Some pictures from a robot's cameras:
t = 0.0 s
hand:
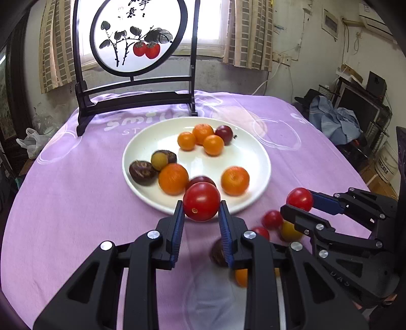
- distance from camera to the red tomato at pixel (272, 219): 7.4 inches.
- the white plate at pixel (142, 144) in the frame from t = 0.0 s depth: 11.4 inches.
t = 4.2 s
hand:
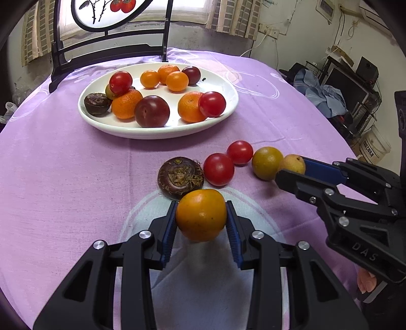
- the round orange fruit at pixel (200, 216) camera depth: 3.7 inches.
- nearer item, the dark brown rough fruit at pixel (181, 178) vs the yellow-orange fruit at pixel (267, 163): The dark brown rough fruit.
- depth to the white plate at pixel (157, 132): 5.5 inches.
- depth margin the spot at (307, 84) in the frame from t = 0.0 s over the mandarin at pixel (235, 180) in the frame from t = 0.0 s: 31.0 inches.
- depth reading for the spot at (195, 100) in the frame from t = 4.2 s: 7.0 inches.
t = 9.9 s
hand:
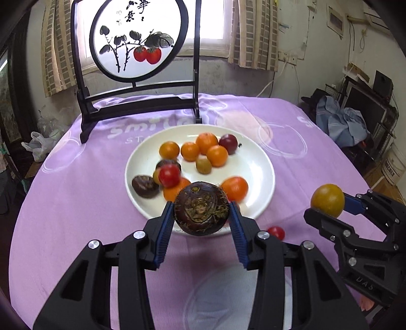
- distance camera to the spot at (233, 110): 17.8 inches.
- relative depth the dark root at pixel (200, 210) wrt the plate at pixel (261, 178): -6.1 inches.
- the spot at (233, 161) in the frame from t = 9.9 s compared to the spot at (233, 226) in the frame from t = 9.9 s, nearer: The spot at (233, 226) in the frame from t = 9.9 s.
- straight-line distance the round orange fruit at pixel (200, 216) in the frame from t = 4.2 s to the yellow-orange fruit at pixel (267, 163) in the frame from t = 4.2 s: 3.8 inches.
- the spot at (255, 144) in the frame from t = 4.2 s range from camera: 8.1 inches.
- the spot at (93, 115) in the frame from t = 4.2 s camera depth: 6.7 inches.
